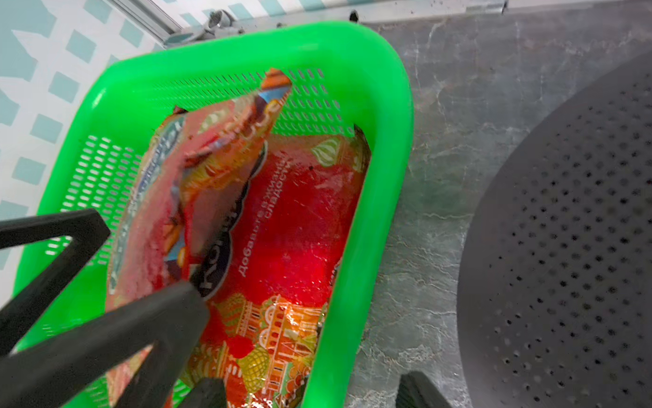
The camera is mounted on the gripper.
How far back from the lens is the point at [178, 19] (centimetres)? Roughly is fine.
51 cm

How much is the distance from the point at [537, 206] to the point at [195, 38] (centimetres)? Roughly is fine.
50 cm

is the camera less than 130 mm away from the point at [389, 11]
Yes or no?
No

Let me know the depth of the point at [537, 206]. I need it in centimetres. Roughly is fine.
13 cm

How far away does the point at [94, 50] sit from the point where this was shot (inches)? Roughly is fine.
18 in

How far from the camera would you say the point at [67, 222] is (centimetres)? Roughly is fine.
15 cm

